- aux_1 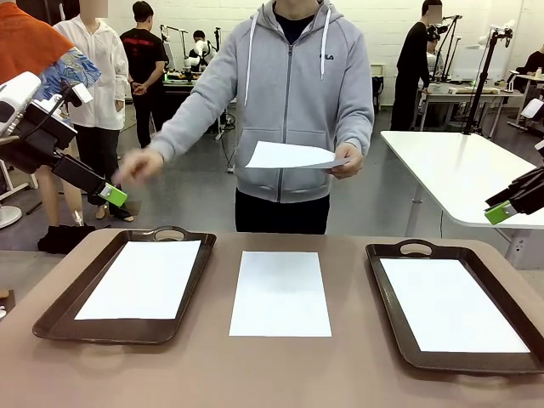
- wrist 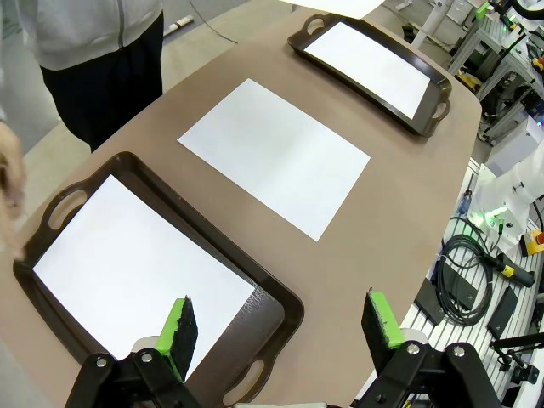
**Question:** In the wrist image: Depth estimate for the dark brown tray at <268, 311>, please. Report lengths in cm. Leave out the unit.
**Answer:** 43.0

